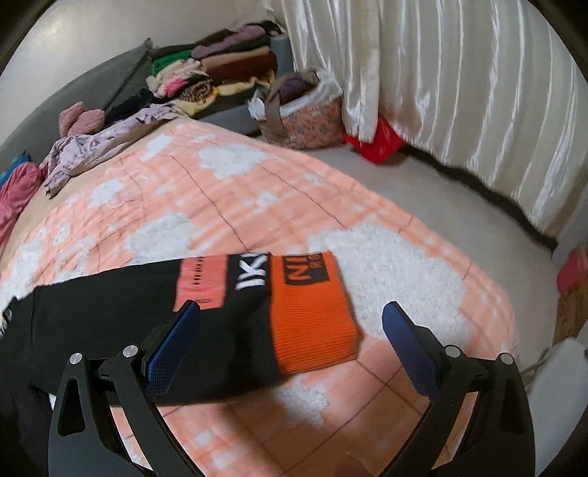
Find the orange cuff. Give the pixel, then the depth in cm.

x=312, y=319, 12.9cm

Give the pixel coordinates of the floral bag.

x=305, y=117

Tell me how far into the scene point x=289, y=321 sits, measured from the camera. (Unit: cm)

12.8cm

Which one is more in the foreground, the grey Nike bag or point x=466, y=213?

can't see any grey Nike bag

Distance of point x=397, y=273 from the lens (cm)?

16.0cm

